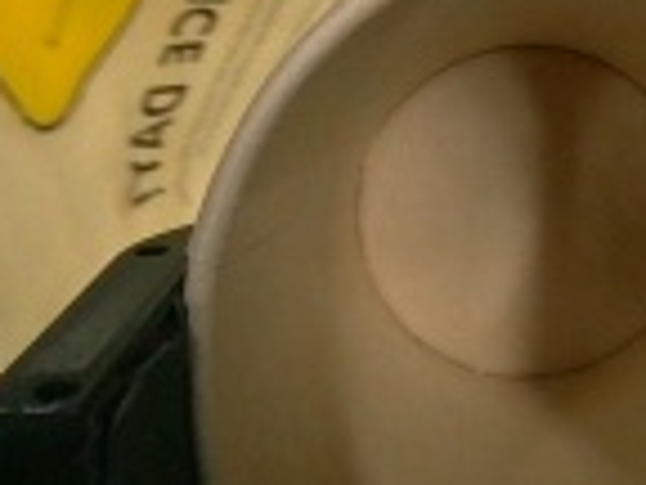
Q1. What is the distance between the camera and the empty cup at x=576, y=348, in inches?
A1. 6 in

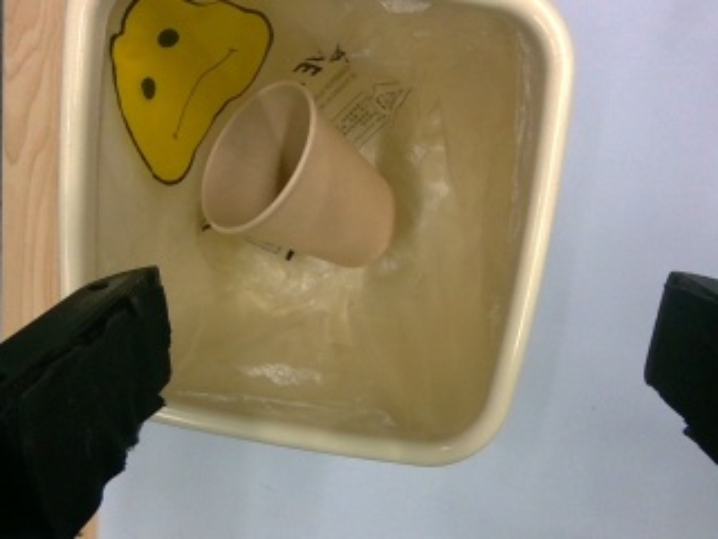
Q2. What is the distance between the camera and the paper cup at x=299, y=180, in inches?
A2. 8 in

